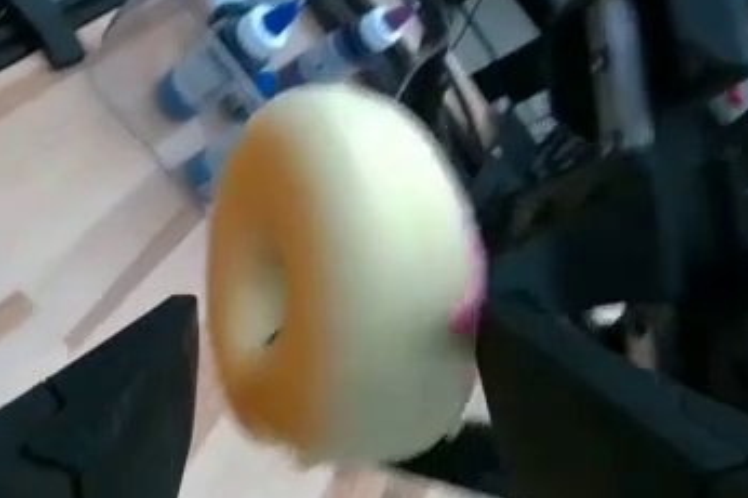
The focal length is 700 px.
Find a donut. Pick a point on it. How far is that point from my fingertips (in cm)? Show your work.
Where the fingertips would meet: at (343, 328), depth ≈ 10.9 cm
Donut: at (344, 247), depth ≈ 11.0 cm
Forward = object depth - fingertip depth = 11.0 - 10.9 = 0.1 cm
Right of the fingertips ≈ 0.0 cm
Down from the fingertips ≈ -1.2 cm
Total distance = √(forward² + right² + down²) = √(0.1² + 0.0² + (-1.2)²) = 1.2 cm
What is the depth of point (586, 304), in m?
0.13
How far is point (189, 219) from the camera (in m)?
0.45
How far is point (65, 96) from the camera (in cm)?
42.1
